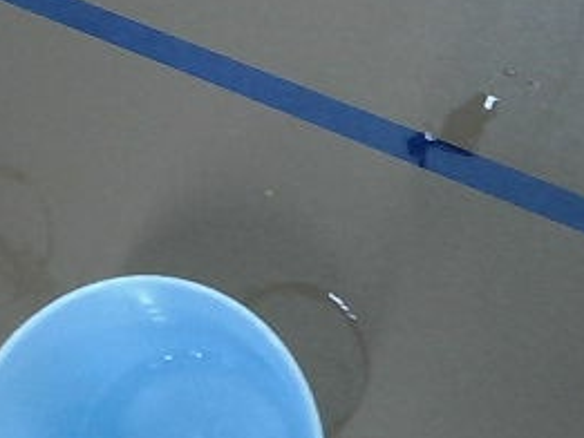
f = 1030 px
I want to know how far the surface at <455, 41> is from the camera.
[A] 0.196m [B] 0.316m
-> B
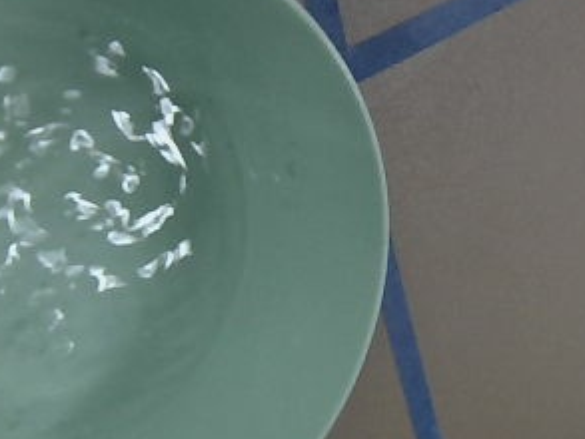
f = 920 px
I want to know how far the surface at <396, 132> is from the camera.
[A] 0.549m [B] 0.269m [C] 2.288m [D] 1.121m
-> B
